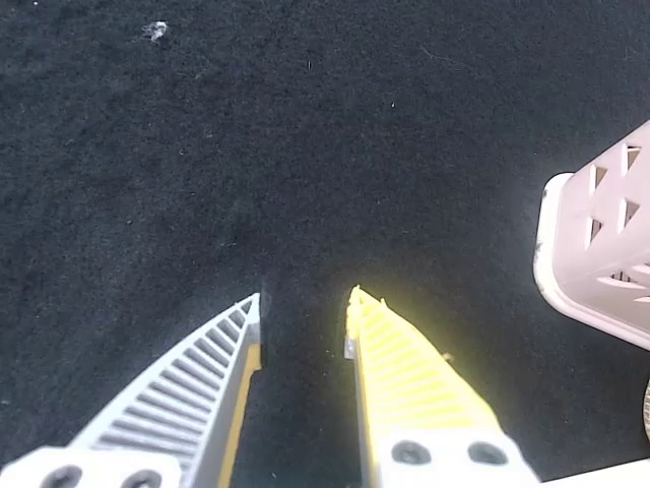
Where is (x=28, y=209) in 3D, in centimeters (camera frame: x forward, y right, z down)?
(15.6, -9.5, -1.0)

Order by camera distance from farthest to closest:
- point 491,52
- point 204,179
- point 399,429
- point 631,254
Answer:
1. point 491,52
2. point 204,179
3. point 631,254
4. point 399,429

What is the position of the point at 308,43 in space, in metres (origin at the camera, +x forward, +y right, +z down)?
(0.211, -0.002, -0.089)

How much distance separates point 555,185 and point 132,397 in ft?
0.619

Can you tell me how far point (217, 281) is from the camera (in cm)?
16.2

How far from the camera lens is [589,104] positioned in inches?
9.32

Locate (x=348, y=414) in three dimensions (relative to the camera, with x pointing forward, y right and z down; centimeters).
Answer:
(15.6, 1.2, 5.9)

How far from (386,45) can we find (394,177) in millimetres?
71

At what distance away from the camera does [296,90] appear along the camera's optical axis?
0.199 meters

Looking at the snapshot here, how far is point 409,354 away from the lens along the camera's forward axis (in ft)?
0.354

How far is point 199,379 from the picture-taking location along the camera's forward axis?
0.099m

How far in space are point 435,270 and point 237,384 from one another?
103 mm

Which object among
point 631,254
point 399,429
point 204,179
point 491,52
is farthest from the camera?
point 491,52

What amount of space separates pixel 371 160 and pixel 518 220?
0.069 m

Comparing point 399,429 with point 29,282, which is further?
point 29,282

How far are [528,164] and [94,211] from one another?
183mm

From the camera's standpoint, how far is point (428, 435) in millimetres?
79

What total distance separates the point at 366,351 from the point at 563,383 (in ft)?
0.351

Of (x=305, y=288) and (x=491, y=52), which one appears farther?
(x=491, y=52)

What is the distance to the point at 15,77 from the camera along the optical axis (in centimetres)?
17.2

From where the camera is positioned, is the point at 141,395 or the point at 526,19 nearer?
the point at 141,395

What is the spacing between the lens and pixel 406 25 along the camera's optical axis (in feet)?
0.751

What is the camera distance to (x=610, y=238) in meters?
0.152
